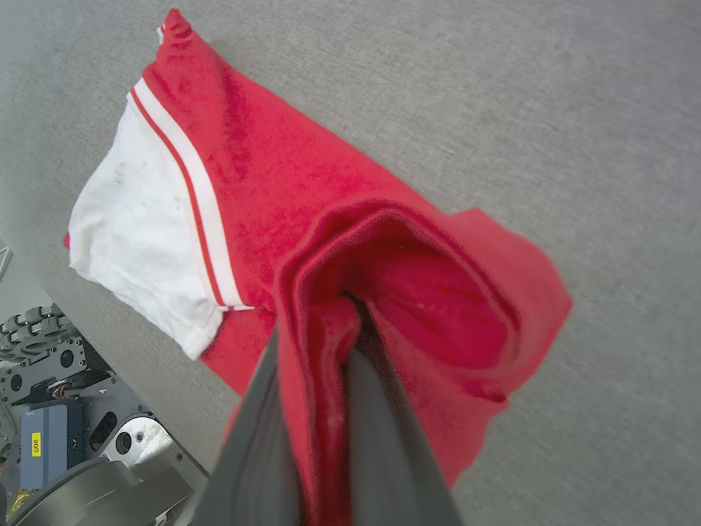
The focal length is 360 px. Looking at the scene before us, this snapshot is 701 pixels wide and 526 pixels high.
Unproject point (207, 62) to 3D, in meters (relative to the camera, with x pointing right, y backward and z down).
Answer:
(-0.089, -0.214, -0.126)

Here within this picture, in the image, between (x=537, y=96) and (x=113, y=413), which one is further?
(x=113, y=413)

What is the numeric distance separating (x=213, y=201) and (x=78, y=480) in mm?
346

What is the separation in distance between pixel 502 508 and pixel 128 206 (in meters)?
0.263

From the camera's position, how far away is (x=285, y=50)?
230mm

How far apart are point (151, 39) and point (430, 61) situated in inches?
8.43

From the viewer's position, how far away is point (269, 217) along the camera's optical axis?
0.648 feet

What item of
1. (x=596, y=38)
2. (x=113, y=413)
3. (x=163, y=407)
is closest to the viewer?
(x=596, y=38)

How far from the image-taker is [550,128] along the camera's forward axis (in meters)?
0.188

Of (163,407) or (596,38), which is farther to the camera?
(163,407)

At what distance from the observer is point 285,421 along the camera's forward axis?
0.064 meters

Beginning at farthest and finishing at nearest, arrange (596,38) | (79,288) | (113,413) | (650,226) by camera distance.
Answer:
(113,413) > (79,288) > (596,38) > (650,226)

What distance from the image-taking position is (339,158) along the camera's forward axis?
0.664 feet

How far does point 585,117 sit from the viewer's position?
0.187 m

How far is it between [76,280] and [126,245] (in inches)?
3.56

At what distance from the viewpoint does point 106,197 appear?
22.0 cm

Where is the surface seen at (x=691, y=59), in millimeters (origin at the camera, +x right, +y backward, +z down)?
(174, -185, -104)

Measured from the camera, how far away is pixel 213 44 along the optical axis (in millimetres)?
244

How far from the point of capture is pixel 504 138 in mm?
192

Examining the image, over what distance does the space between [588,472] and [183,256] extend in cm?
22.9

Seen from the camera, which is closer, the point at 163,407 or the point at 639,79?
the point at 639,79

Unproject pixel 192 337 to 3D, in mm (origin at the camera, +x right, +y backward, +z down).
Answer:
(-93, -204, 44)

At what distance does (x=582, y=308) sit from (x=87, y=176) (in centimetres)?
33.4
